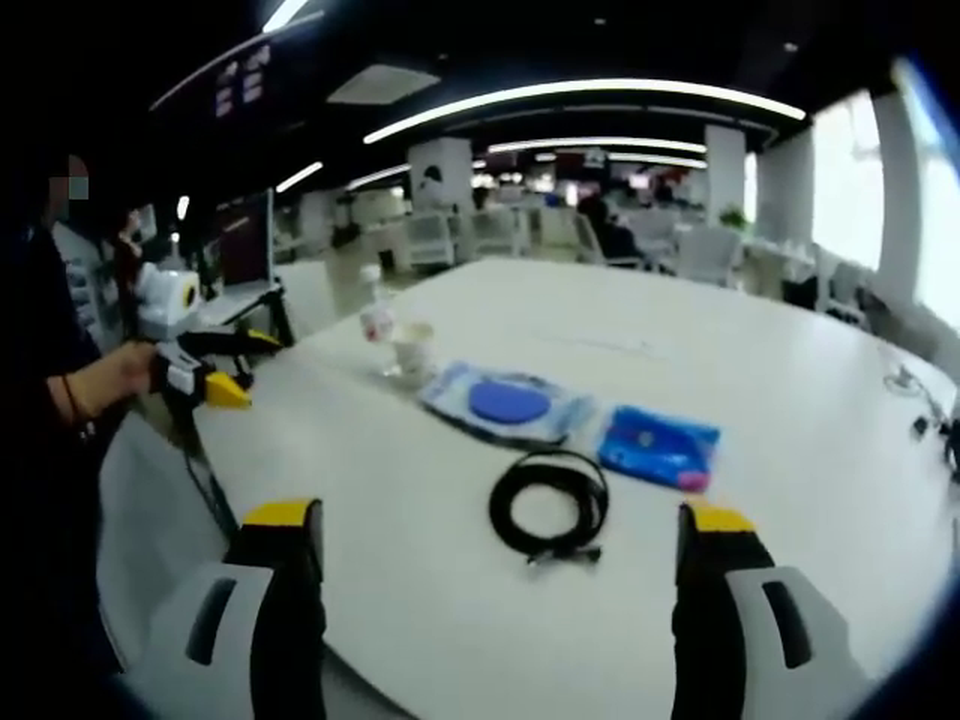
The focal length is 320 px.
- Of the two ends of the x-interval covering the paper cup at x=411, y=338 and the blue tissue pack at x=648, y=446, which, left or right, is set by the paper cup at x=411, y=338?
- Left.
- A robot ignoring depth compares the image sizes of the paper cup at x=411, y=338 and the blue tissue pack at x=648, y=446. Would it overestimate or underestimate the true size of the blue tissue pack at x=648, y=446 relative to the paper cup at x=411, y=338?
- Overestimate.
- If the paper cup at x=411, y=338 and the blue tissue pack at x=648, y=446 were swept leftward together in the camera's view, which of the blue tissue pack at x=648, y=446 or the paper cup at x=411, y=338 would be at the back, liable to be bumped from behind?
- The blue tissue pack.
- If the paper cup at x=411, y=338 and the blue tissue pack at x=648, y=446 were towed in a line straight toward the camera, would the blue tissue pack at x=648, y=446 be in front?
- Yes.
